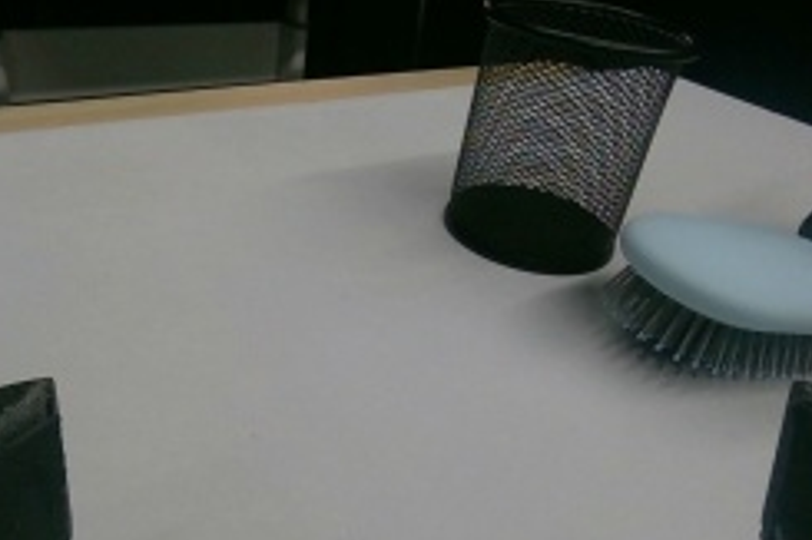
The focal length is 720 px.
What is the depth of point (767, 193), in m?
0.45
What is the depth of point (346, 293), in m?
0.29
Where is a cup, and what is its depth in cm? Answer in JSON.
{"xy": [581, 57], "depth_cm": 27.0}
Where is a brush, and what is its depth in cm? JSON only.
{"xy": [747, 306], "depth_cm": 24.1}
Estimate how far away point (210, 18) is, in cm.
171.4
